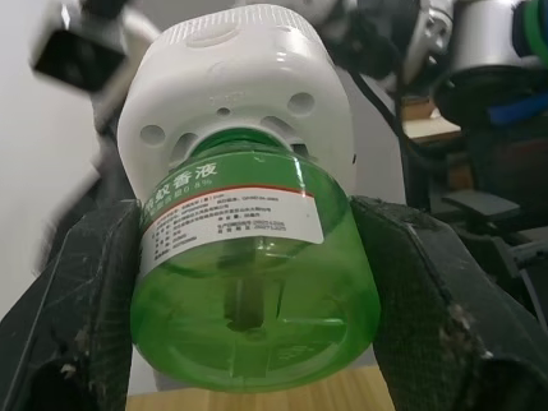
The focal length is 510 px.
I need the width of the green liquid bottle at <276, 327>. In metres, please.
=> 0.034 metres
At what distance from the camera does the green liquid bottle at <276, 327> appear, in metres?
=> 0.078 metres
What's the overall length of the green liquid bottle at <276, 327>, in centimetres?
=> 4.8 centimetres
